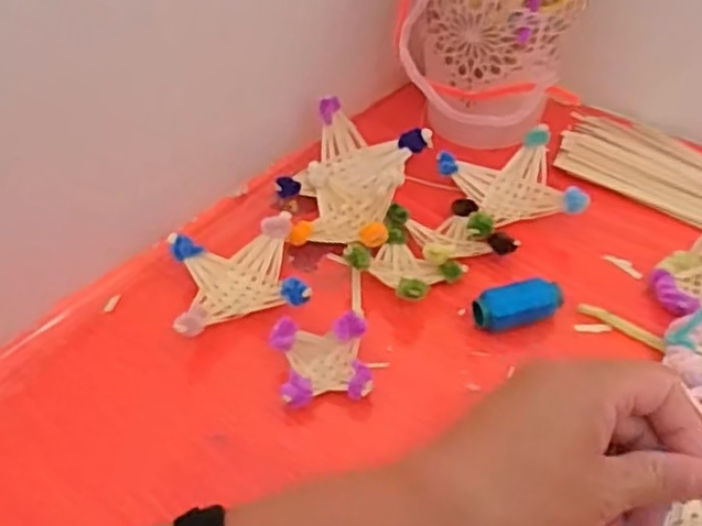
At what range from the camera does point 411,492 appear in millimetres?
283

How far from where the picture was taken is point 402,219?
523 mm

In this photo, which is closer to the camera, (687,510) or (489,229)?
(687,510)

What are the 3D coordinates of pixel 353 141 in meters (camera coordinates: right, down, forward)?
(0.001, -0.095, 0.588)

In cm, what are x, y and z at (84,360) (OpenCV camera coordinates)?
(-17.1, 6.3, 47.1)

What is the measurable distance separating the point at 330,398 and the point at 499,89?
279 mm

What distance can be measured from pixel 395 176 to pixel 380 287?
3.29 inches

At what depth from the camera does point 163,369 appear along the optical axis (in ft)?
1.578

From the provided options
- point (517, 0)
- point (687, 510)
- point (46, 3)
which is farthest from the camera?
point (517, 0)

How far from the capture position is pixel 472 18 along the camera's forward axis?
20.63 inches

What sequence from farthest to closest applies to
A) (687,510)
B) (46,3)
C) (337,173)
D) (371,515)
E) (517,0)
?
(337,173) → (517,0) → (46,3) → (687,510) → (371,515)

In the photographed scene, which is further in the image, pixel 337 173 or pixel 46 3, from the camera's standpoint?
pixel 337 173

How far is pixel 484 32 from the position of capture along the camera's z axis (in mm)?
530

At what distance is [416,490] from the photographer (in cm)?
28.3

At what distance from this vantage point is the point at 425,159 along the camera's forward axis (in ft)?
1.904

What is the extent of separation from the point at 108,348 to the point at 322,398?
0.483ft

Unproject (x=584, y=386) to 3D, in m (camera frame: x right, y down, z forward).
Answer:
(0.090, 0.048, 0.297)

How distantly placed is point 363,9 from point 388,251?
0.733 ft

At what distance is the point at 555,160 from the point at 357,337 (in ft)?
0.793

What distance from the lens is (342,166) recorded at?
582 millimetres

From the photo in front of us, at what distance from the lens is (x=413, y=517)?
0.281 meters

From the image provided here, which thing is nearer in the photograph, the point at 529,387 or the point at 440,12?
the point at 529,387

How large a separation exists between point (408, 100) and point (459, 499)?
1.414ft
